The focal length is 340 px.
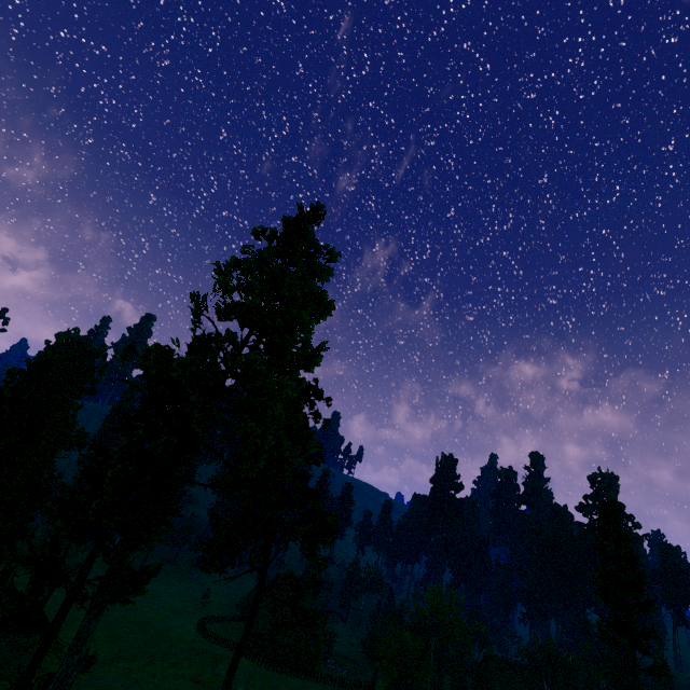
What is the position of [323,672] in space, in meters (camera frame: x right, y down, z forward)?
(-3.70, 57.65, 60.78)

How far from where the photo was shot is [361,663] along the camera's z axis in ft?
225

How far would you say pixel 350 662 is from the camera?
226 ft

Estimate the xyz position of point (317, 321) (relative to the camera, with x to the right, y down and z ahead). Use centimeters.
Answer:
(-234, -198, 2941)

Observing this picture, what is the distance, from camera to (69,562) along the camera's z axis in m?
67.4

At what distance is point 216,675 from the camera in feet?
147

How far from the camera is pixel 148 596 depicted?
6812cm

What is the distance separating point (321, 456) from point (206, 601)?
2765 inches

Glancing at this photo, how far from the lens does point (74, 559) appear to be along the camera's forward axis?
225 feet

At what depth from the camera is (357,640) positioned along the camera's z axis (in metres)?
78.7

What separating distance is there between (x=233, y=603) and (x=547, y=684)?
6581 cm

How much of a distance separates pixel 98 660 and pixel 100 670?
270cm

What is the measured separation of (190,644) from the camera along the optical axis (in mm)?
49500

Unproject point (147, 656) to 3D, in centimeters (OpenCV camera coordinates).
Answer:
(-2593, 4077, 4522)

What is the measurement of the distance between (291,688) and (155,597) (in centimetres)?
3686

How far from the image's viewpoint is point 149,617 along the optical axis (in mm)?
58906
